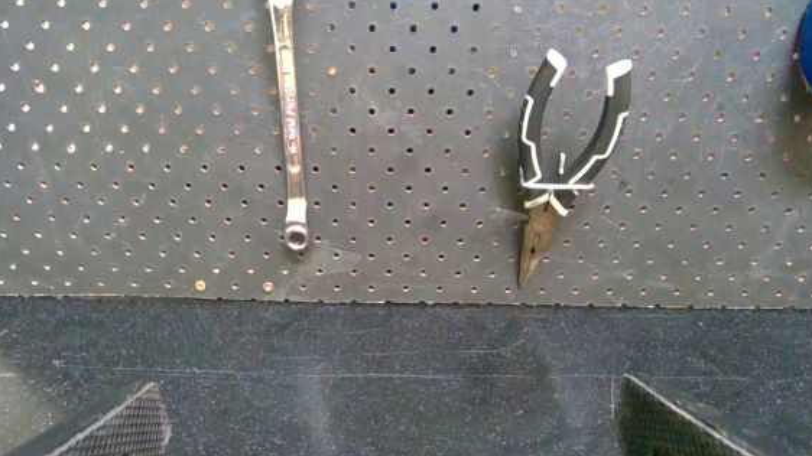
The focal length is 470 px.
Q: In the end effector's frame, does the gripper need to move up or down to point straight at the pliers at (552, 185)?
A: down
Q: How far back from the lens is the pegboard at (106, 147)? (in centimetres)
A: 32.4
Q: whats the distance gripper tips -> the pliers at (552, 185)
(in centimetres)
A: 23.7
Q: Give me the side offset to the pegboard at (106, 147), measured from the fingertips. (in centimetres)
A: left 20.6
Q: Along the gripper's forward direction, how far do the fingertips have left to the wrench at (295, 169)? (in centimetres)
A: 23.5
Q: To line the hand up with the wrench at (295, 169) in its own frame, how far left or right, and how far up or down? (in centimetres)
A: left 7.4 / down 3.0
